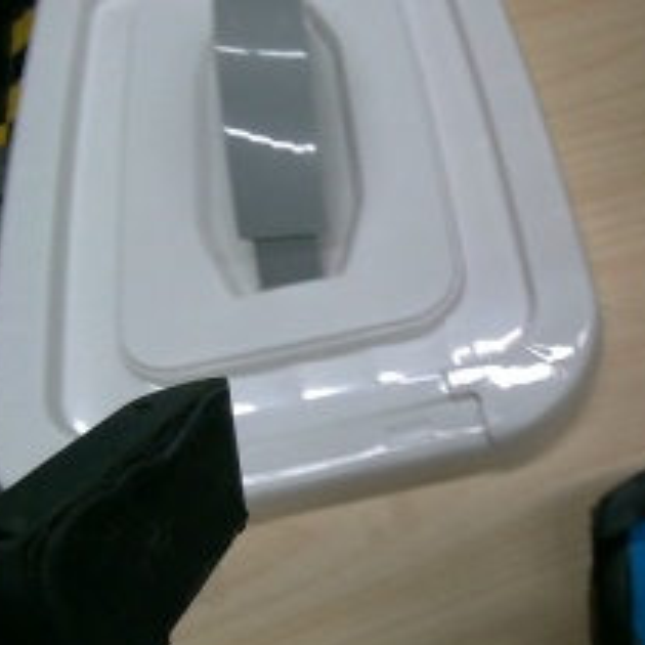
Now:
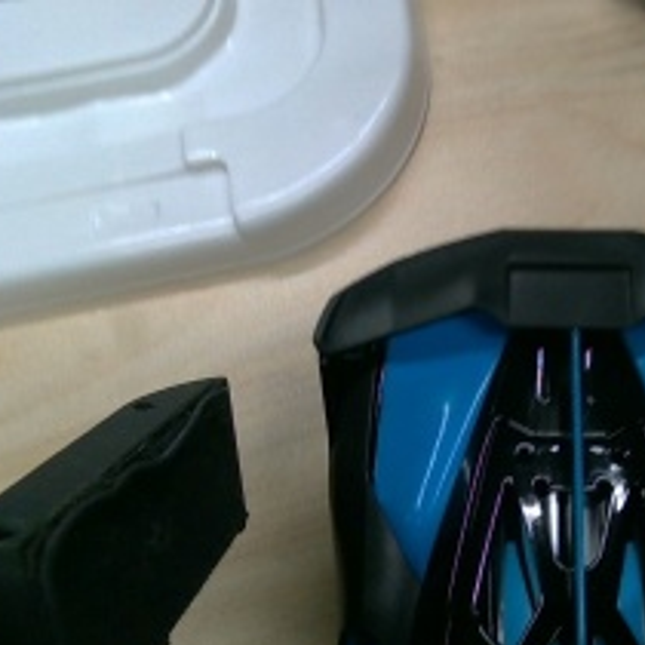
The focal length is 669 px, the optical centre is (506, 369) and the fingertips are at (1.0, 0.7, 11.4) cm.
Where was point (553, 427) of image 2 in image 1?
out of view
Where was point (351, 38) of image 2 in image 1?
[556, 301]
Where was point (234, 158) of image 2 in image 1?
[485, 389]
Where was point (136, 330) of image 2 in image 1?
[410, 511]
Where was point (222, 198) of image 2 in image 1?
[476, 416]
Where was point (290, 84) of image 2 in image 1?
[515, 334]
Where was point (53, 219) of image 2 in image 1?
[355, 433]
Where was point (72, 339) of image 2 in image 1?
[364, 518]
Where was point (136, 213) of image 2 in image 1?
[415, 428]
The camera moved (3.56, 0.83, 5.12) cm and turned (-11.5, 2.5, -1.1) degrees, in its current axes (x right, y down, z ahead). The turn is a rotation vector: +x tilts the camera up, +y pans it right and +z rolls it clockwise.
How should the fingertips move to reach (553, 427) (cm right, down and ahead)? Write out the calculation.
Match in image 1: out of view, so can't triangulate
Estimated depth ~ 7.8 cm
Right of the camera = (x - centre x) * depth / focal length = (553 - 506) * 7.8 / 669 = 0.5 cm
Down from the camera = (y - centre y) * depth / focal length = (427 - 369) * 7.8 / 669 = 0.7 cm
Offset = (right, down, depth) - fingertips = (0.5, 0.7, 7.8) - (1.0, 0.7, 11.4) = (-0.5, 0.0, -3.6) cm
Would closing now pinch that exact spot? maybe
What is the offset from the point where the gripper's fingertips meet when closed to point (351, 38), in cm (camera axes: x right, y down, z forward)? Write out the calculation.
Match in image 1: (556, 301)
Lens distortion: small
Without the rotation = (556, 301) rotated by (11.5, -2.5, 1.1) degrees = (531, 162)
Shift in x = 531 - 351 = 180 px
Pixels from centre = 531 - 506 = 25 px
Depth = (focal length * move right - pixels from centre * move ahead) / shift = (669 * 3.56 - 25 * 5.12) / 180 = (2381.64 - 128) / 180 = 2253.64 / 180 = 12.5 cm
Right of the camera = (x - centre x) * depth / focal length = (351 - 506) * 12.5 / 669 = -2.9 cm
Down from the camera = (y - centre y) * depth / focal length = (38 - 369) * 12.5 / 669 = -6.2 cm
Offset = (right, down, depth) - fingertips = (-2.9, -6.2, 12.5) - (1.0, 0.7, 11.4) = (-3.9, -6.9, 1.1) cm
Would closing now pinch that exact spot? no
